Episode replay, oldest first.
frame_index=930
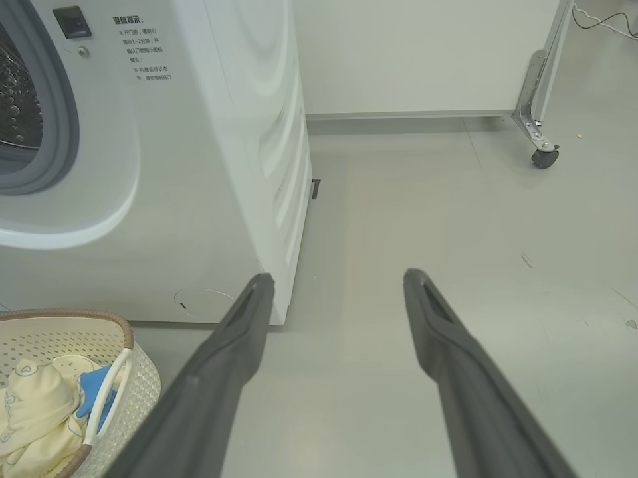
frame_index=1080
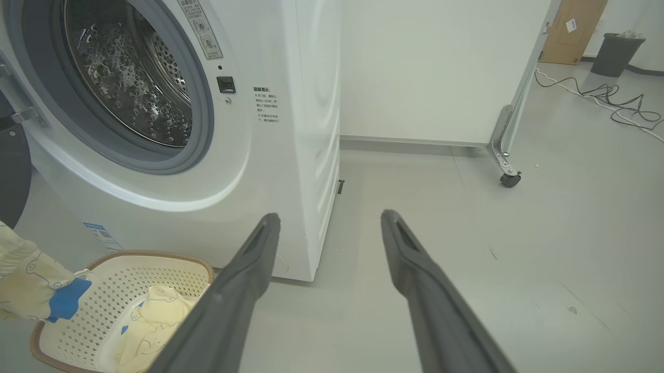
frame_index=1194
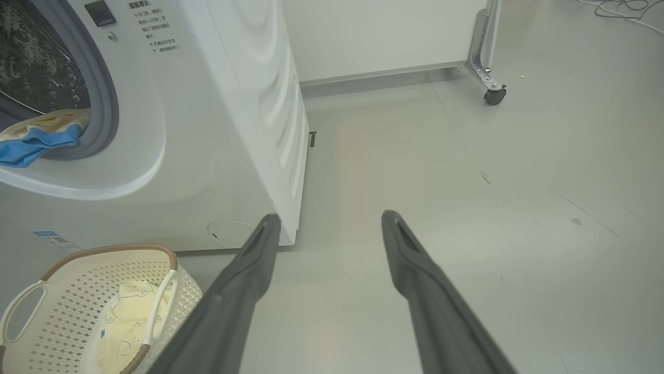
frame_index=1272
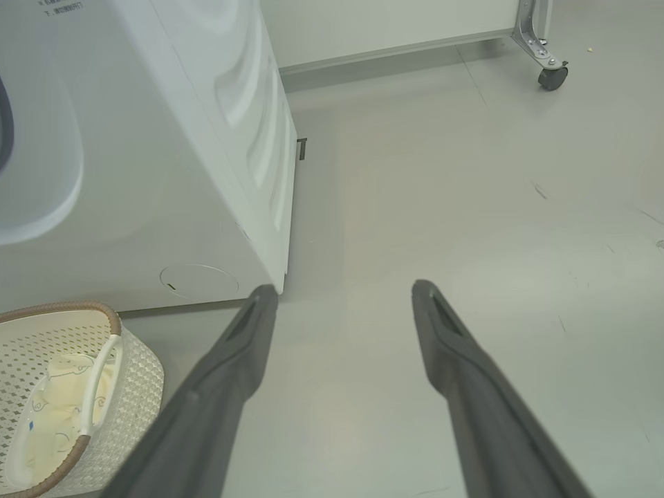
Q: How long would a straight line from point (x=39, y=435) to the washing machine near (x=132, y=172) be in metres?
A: 0.40 metres
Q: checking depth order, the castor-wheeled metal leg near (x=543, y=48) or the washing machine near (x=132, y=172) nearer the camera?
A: The washing machine
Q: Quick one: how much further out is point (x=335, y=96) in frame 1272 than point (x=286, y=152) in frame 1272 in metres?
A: 0.24 metres
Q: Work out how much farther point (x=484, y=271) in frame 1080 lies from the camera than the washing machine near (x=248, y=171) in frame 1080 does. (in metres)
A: 0.23 metres
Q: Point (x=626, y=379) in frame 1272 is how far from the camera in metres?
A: 0.40 metres
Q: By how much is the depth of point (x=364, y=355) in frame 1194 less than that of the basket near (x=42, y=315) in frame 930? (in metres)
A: 0.07 metres
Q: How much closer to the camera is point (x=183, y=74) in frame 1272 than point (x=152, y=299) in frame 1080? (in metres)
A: 0.24 metres
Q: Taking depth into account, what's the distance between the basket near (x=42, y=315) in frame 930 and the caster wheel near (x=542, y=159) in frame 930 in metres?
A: 1.06 metres
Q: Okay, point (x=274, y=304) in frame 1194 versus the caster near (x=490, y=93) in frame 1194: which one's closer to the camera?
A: Point (x=274, y=304) in frame 1194
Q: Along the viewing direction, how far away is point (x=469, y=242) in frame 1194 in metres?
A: 0.53 metres
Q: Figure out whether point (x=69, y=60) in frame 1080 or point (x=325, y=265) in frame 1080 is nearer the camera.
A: Point (x=69, y=60) in frame 1080
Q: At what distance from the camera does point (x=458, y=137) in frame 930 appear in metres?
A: 0.94 metres
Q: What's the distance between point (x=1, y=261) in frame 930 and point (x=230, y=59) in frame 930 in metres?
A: 0.46 metres
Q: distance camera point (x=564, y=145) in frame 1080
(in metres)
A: 1.11 metres
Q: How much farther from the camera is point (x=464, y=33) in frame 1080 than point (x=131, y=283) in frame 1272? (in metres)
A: 0.28 metres
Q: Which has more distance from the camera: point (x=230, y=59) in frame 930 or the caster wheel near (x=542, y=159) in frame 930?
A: The caster wheel near (x=542, y=159) in frame 930
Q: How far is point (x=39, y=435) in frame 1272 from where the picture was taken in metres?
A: 0.46 metres
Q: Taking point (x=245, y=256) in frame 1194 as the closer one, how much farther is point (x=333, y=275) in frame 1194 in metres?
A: 0.43 metres
